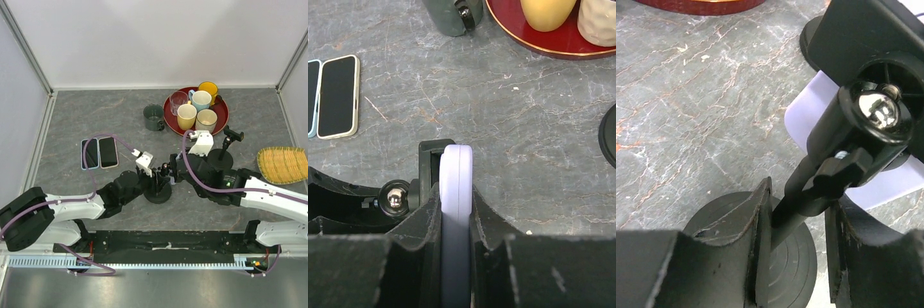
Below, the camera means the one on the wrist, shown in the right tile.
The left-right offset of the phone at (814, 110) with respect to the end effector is 7 mm right.
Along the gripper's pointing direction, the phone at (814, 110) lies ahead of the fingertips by 20 mm.
